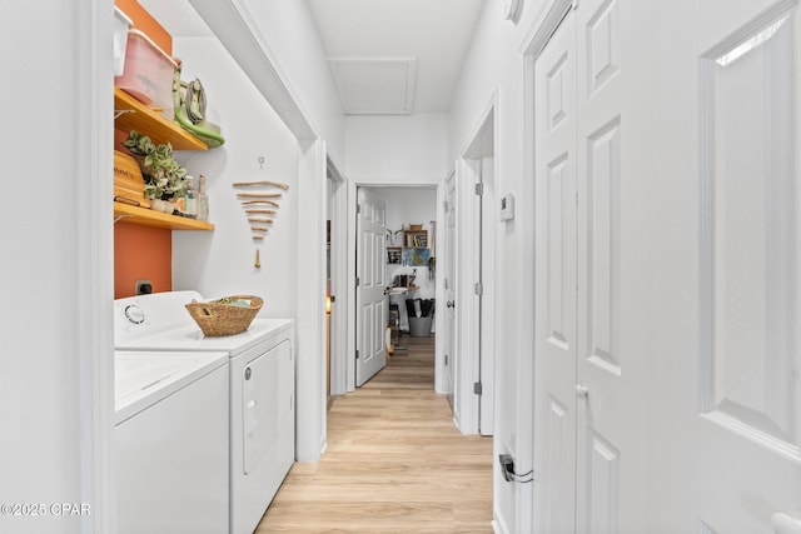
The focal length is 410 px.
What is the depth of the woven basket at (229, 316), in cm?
178.6
